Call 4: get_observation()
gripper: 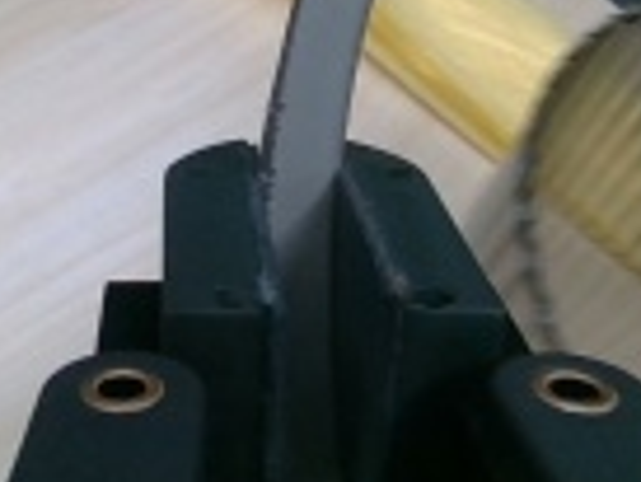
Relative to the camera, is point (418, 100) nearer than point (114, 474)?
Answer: nope
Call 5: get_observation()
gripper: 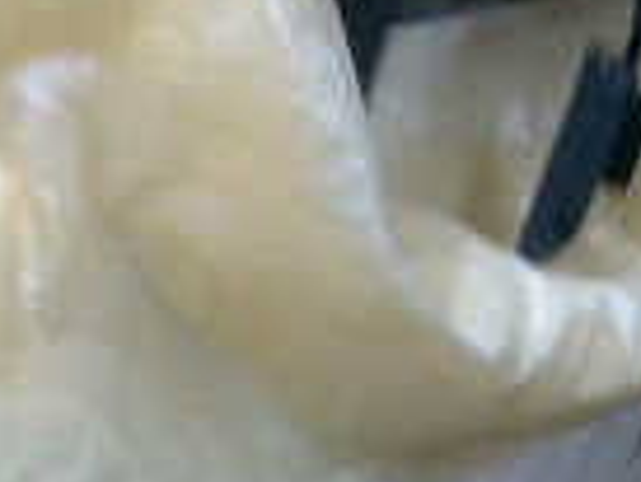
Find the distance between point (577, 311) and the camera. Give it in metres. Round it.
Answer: roughly 0.17 m
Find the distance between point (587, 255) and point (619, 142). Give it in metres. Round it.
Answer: roughly 0.02 m
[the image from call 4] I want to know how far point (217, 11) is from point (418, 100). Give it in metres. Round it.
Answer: roughly 0.13 m
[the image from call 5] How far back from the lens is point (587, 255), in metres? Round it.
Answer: roughly 0.18 m
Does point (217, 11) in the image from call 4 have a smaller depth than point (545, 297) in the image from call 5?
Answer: nope
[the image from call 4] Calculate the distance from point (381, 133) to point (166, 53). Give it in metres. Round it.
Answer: roughly 0.13 m
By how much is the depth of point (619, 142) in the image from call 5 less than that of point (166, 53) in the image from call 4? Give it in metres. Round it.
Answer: 0.39 m
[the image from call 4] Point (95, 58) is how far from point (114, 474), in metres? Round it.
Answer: roughly 0.51 m
